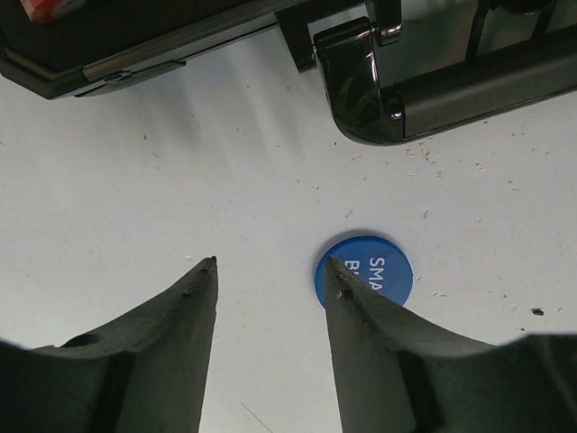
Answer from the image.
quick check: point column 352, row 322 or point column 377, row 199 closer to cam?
Point column 352, row 322 is nearer.
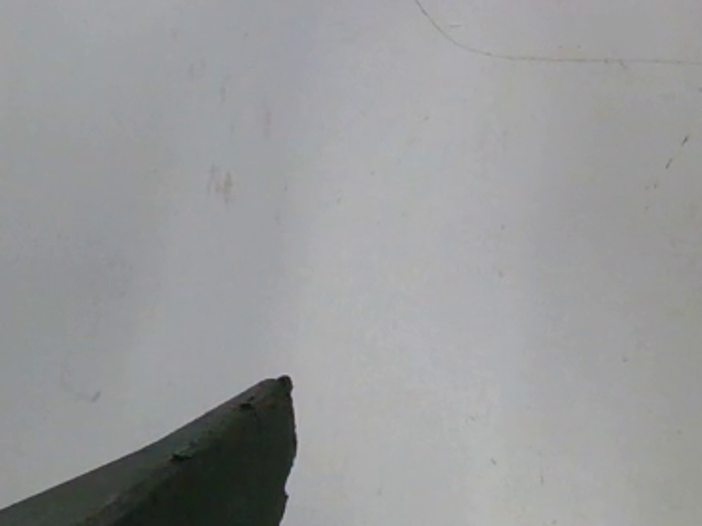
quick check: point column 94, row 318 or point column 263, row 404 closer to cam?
Point column 263, row 404 is nearer.
